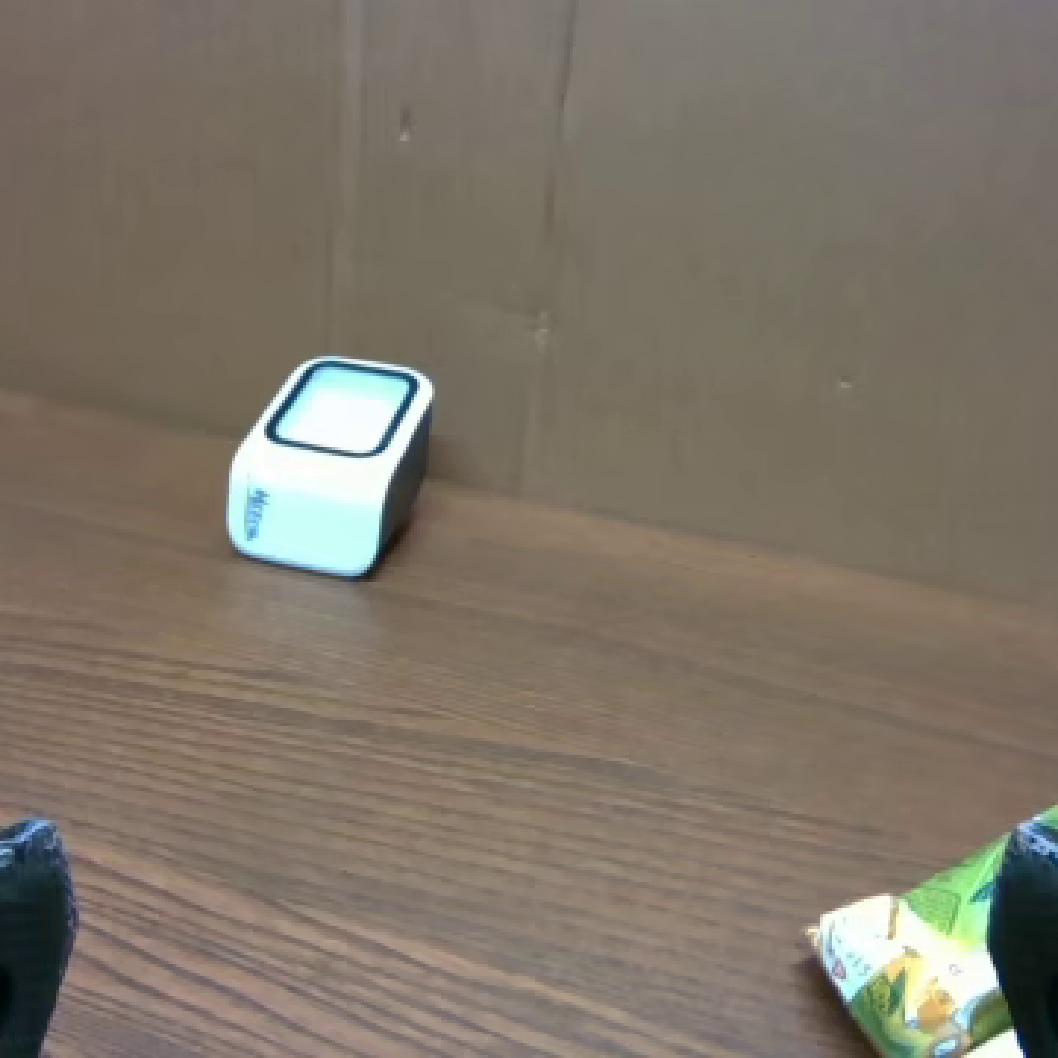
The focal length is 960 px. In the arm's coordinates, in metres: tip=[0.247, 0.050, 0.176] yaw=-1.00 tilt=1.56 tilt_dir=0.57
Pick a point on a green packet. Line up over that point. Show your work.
Green packet: at (903, 956)
Where the gripper would land: below the picture
Gap right in the picture ≈ 0.127 m
Gap up in the picture ≈ 0.126 m
Picture right, in the arm's axes = (cos(yaw), sin(yaw)) = (cos(-1.00), sin(-1.00)) = (0.540, -0.841)
Picture up, in the arm's axes = (-sin(yaw), cos(yaw)) = (0.841, 0.540)
Move = gap right * picture right + gap up * picture up = 0.127 * (0.540, -0.841) + 0.126 * (0.841, 0.540) = (0.175, -0.039) m
Goal = tip + move = (0.247, 0.050) + (0.175, -0.039) = (0.422, 0.011) m
Distance to move = sqrt(0.175^2 + (-0.039)^2) = 0.179 m
Already lined up (within 0.02 m)? 0.179 >= 0.02, so no
